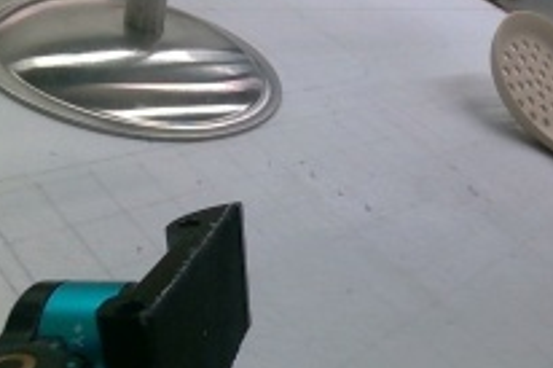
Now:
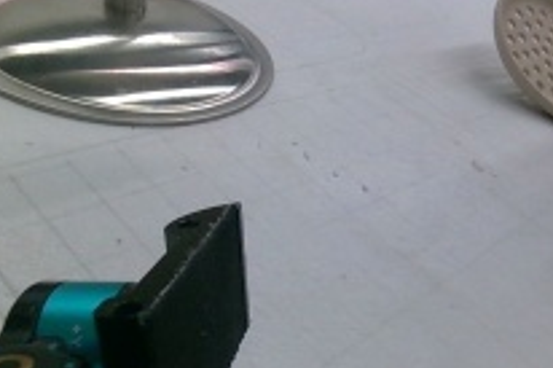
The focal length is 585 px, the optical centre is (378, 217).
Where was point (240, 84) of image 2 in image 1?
[251, 103]
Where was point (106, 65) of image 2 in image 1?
[124, 80]
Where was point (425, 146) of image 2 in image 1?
[424, 169]
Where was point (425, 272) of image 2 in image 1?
[425, 289]
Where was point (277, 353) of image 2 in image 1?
[288, 360]
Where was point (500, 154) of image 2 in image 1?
[495, 180]
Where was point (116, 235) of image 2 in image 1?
[137, 243]
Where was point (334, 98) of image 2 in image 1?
[338, 120]
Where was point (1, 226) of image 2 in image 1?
[29, 231]
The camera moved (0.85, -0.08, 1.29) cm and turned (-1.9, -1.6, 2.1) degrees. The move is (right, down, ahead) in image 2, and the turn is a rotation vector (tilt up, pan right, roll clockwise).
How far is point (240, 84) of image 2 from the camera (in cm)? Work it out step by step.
Match in image 1: (251, 103)
Lens distortion: small
Without the rotation = (251, 103) rotated by (1.9, 1.6, -2.1) degrees = (263, 88)
Disparity in x = 263 - 240 = 23 px
Pixels from centre = 263 - 378 = -115 px
Depth = (focal length * move right - pixels from centre * move ahead) / disparity = (585 * 0.85 - (-115) * 1.29) / 23 = (497.25 - (-148.35)) / 23 = 645.6 / 23 = 28.1 cm
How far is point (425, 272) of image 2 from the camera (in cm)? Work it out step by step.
Match in image 1: (425, 289)
Lens distortion: small
Without the rotation = (425, 289) rotated by (1.9, 1.6, -2.1) degrees = (444, 267)
Disparity in x = 444 - 425 = 19 px
Pixels from centre = 444 - 378 = 66 px
Depth = (focal length * move right - pixels from centre * move ahead) / disparity = (585 * 0.85 - 66 * 1.29) / 19 = (497.25 - 85.14) / 19 = 412.11 / 19 = 21.7 cm
